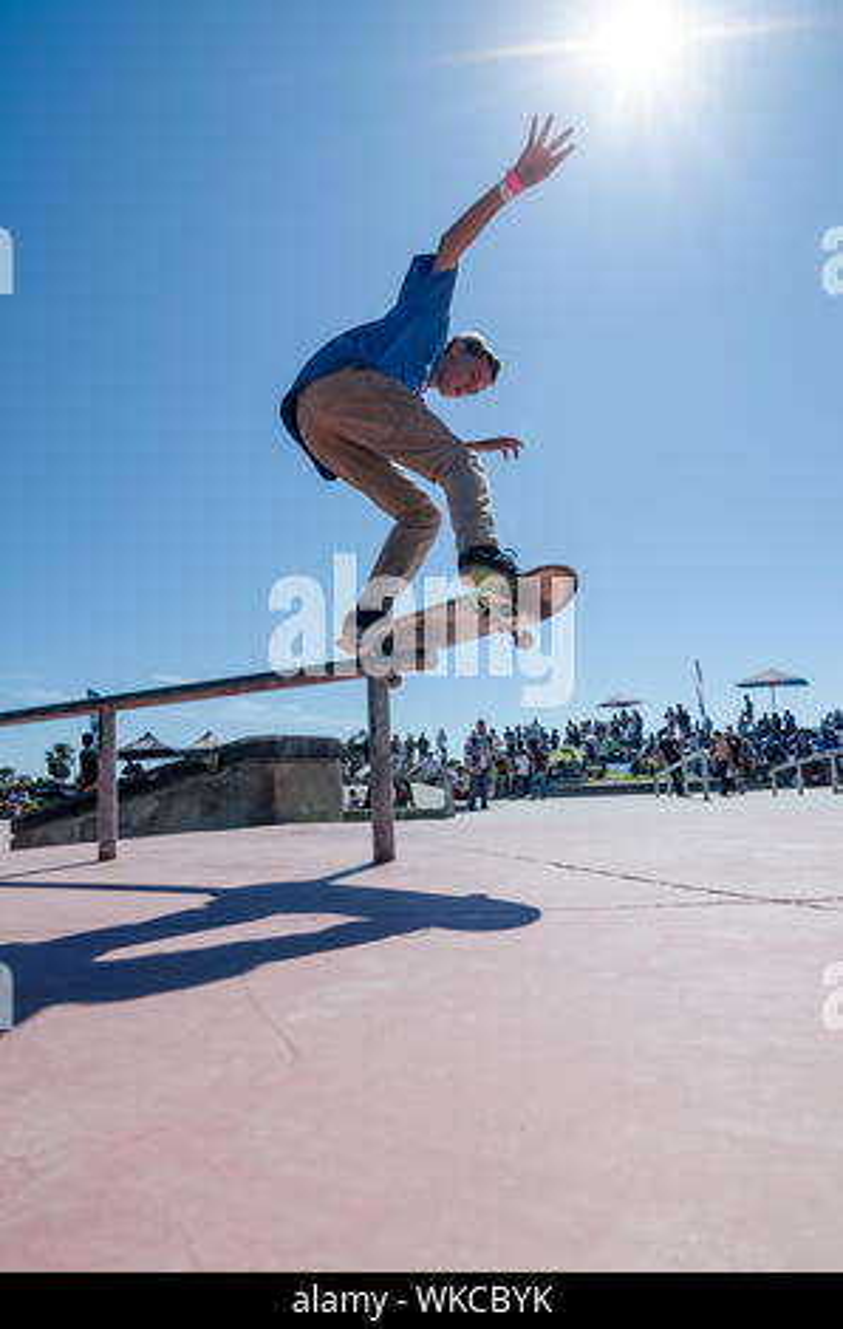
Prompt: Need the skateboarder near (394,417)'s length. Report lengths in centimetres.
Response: About 174 cm.

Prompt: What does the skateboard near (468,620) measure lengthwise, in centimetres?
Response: About 72 cm.

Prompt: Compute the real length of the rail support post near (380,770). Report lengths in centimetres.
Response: About 58 cm.

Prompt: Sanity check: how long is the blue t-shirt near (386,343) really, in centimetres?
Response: About 70 cm.

